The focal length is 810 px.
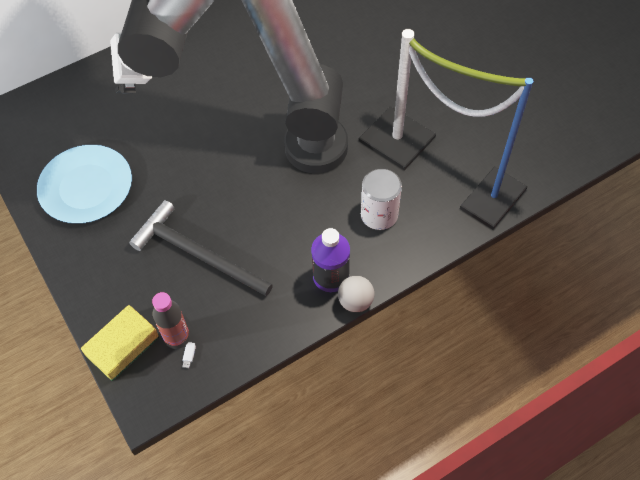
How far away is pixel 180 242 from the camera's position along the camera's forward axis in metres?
1.557

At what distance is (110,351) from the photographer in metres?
1.433

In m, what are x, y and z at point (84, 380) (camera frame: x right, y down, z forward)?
(-0.664, 0.396, 2.288)

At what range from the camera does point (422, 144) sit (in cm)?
167.4

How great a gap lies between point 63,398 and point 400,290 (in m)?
1.191

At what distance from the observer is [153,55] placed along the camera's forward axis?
1.300 m

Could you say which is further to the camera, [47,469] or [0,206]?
[0,206]

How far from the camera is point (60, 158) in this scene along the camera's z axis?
1673mm

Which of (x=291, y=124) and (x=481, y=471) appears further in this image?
(x=291, y=124)

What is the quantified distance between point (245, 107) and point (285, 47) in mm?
378

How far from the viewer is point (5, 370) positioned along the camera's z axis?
2.308 metres

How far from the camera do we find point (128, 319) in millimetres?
1464

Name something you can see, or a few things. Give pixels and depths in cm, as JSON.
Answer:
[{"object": "hammer", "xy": [194, 249], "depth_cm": 154.8}, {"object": "can", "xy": [380, 199], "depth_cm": 149.7}]

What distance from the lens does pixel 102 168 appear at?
1672 millimetres

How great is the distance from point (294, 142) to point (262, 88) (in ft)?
0.633

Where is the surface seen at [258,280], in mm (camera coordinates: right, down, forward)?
(-114, 75, 1511)

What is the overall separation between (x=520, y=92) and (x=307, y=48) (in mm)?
374

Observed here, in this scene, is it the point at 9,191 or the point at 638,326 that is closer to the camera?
the point at 9,191
